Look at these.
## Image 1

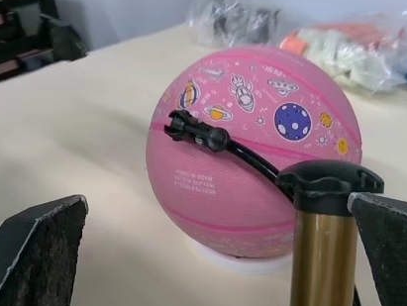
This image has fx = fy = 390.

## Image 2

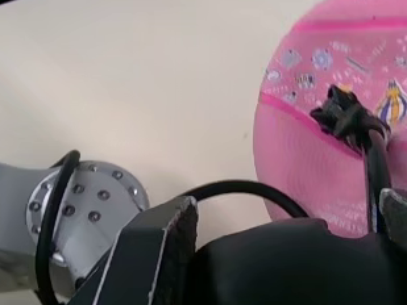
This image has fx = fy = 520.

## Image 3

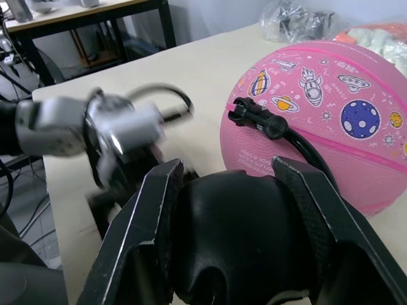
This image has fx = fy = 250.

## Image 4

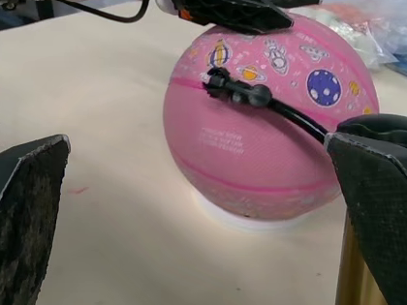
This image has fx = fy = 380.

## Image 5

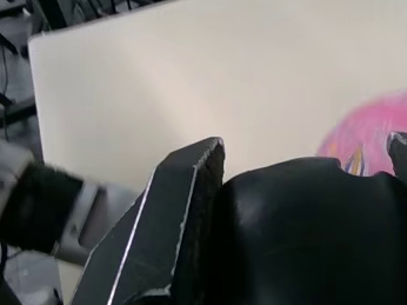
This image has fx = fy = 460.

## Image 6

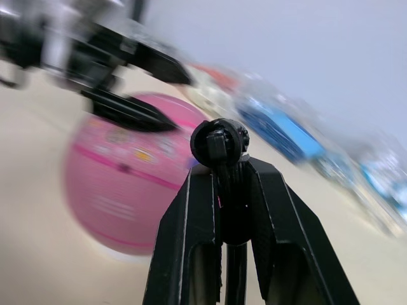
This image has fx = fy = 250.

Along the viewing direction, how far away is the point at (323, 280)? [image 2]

7.7 cm or so.

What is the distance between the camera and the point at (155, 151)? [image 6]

I'd estimate 20.7 cm.

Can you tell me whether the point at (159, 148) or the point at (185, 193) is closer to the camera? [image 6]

It's the point at (185, 193).

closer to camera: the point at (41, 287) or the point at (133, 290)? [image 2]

The point at (133, 290), I think.

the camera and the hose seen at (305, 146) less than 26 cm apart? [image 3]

yes

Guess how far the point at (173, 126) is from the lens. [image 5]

Looks like 57.2 cm.

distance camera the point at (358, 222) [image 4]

About 9.3 cm.

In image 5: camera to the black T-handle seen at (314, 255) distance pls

The depth is 7.1 cm.

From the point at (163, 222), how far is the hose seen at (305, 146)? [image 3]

approx 11.5 cm

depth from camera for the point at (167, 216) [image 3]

It's 6.9 cm away.

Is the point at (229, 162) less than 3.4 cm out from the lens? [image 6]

no

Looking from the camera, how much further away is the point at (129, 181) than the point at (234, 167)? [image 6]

11.8 cm behind.

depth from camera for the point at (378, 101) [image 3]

17.3 cm or so.

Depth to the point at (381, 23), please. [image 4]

Around 65.1 cm.

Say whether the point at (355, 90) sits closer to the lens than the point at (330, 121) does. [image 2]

no

